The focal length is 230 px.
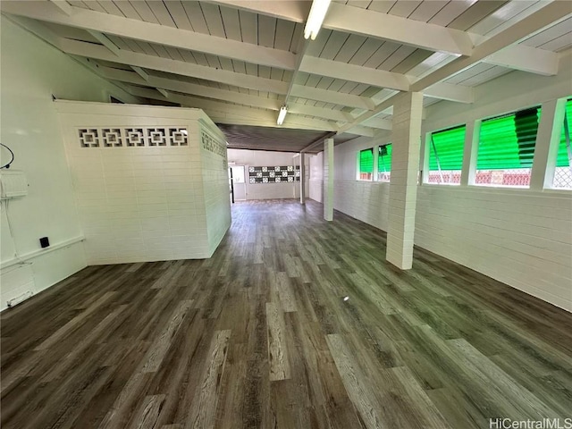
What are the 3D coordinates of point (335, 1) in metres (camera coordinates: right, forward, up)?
(0.40, 1.83, 1.73)

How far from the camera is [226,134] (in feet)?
23.6

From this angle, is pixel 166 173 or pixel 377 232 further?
pixel 377 232

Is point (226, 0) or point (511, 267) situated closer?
point (226, 0)

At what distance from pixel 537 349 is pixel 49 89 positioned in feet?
19.2

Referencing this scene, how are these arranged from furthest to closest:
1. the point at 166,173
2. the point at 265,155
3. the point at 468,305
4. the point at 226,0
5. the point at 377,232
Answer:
the point at 265,155 > the point at 377,232 > the point at 166,173 > the point at 468,305 > the point at 226,0

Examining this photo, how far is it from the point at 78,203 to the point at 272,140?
19.1 feet

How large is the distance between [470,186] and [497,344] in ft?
7.75

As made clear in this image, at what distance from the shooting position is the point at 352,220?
6938mm

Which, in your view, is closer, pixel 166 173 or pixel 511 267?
pixel 511 267

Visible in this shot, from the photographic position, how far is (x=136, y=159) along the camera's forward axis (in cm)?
343

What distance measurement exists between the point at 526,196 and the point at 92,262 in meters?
5.96

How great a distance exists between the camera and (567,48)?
2152 millimetres

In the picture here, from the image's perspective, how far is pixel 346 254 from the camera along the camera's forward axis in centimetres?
394

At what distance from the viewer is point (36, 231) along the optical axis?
2.67m

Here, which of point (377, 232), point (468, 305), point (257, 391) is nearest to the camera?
point (257, 391)

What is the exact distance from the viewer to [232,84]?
349 centimetres

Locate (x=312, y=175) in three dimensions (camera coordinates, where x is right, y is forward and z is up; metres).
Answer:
(1.47, 12.54, 2.17)

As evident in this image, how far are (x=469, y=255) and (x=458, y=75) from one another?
2423 millimetres

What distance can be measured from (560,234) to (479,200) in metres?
0.95

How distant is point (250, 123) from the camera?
540 centimetres

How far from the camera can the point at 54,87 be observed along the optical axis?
3.04m

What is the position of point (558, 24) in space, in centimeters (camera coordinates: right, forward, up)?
(221, 183, 154)
